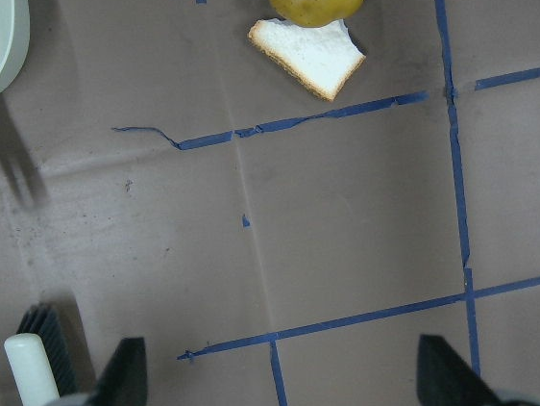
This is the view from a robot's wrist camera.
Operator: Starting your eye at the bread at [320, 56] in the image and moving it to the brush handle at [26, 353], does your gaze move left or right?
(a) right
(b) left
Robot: b
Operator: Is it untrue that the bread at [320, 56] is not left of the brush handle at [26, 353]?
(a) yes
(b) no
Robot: b
